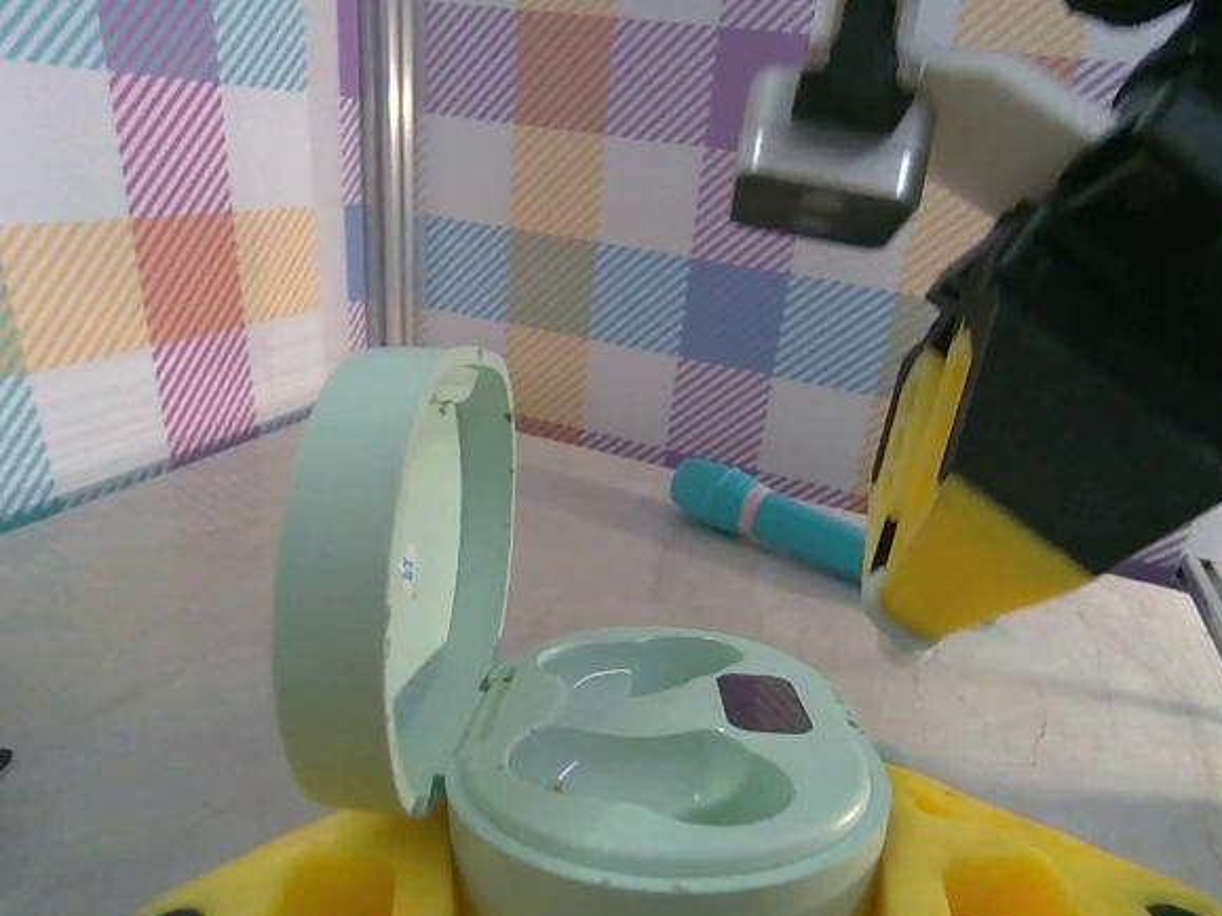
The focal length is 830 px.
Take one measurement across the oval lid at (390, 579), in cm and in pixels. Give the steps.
Physical size: about 3.6 cm
Edges: (368, 809), (414, 349)
Apparent size = sqrt((414 - 368)^2 + (809 - 349)^2) = 462 px
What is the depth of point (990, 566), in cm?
16.4
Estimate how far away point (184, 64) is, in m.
0.566
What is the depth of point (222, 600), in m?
0.452
